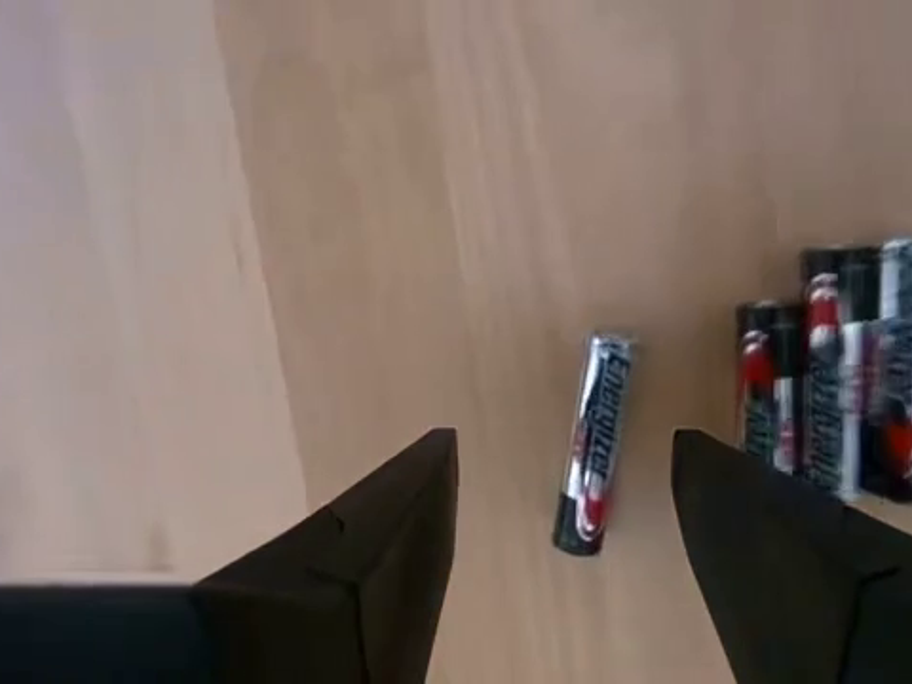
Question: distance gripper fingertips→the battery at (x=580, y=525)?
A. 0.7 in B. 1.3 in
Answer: A

